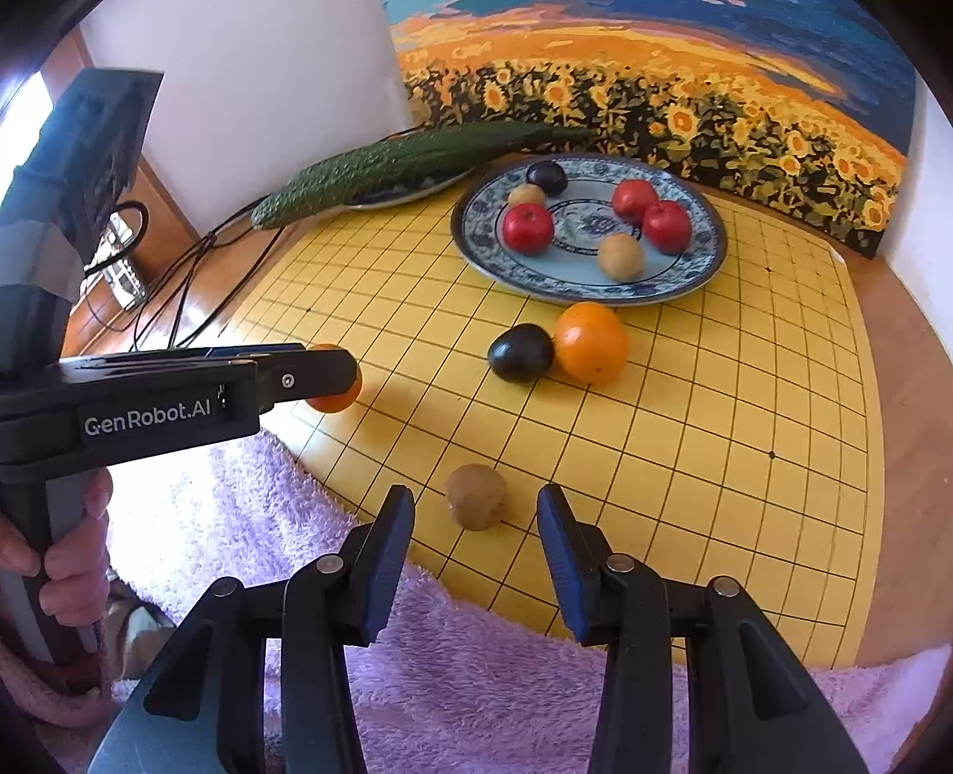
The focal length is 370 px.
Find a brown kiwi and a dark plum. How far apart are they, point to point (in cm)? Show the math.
Brown kiwi: pixel (477, 498), depth ≈ 12.4 cm
Dark plum: pixel (520, 353), depth ≈ 15.0 cm
Gap in the image plane ≈ 5.6 cm
Depth gap = 15.0 - 12.4 = 2.6 cm
Straight-line distance = sqrt(gap in the image plane^2 + depth gap^2) = sqrt(5.6^2 + 2.6^2) = 6.2 cm
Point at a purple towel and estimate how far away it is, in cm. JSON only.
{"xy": [477, 685], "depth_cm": 8.6}
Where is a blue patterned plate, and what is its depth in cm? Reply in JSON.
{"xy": [703, 262], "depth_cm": 16.7}
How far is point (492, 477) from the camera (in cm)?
12.9
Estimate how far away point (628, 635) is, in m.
0.053
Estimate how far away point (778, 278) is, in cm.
16.7
